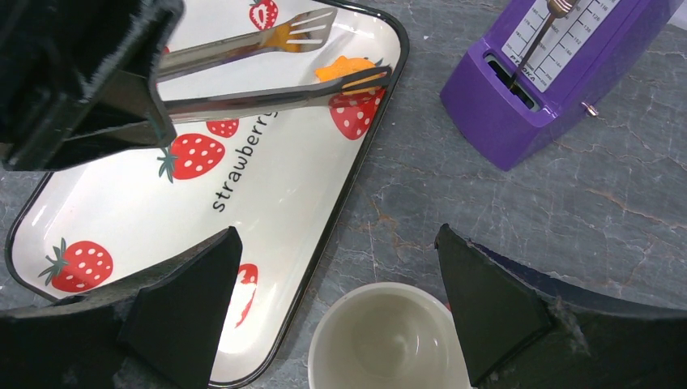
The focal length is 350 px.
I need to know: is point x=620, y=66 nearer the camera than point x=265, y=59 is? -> yes
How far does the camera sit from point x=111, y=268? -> ~11.9 in
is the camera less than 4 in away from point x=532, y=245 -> no
